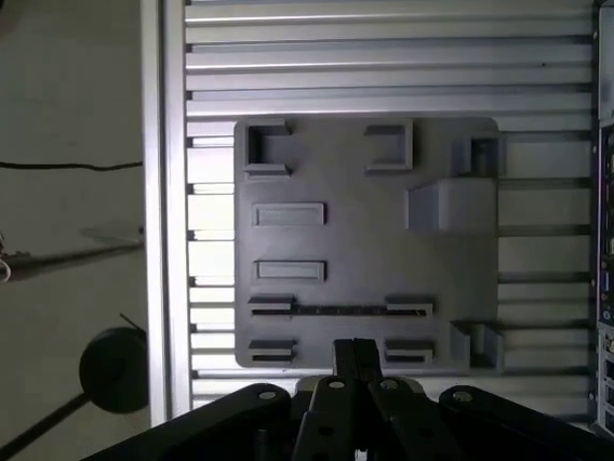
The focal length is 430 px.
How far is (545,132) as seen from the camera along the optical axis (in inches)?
13.60

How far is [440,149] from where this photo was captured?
0.35m

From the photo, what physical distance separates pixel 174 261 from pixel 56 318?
3.482 feet

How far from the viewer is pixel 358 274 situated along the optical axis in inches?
13.80

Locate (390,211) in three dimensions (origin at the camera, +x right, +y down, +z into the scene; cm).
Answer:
(6.9, -1.5, 34.8)

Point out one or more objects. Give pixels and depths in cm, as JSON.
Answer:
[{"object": "grey holder tray", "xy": [449, 144], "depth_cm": 34.5}]

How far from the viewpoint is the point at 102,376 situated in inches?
46.38

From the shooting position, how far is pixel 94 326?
3.982 ft

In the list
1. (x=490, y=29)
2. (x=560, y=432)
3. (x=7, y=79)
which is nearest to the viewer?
(x=560, y=432)

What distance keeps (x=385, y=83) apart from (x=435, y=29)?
0.06 m

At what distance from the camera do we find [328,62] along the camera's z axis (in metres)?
0.35

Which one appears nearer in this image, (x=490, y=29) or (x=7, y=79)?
(x=490, y=29)

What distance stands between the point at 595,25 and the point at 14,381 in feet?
4.98

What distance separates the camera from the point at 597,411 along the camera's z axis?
33.8 centimetres

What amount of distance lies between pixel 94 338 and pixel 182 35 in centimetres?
108.2

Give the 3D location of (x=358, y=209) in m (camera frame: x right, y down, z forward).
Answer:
(0.042, -0.017, 0.349)

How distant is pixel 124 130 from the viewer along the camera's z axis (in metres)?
1.18

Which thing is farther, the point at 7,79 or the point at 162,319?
the point at 7,79
